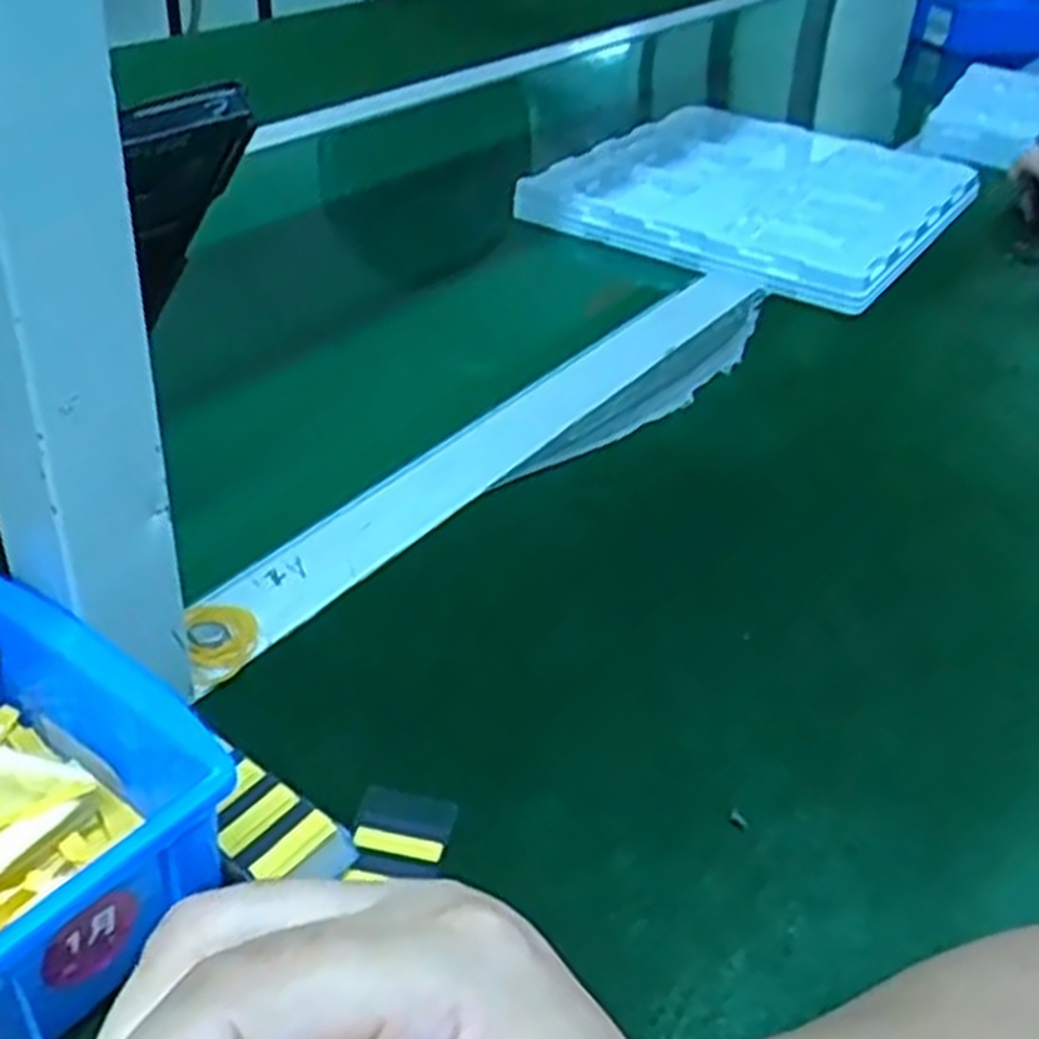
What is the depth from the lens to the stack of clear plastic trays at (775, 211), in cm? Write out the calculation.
Edges: (521, 178), (912, 264)
Real span parallel to the image plane ~ 31.5 cm
Span in the image = sqrt((912 - 521)**2 + (264 - 178)**2) = 400 px
Focal length ~ 1090 px
Depth = focal length * real span / span in the image = 1090 * 31.5 / 400 = 85.8 cm
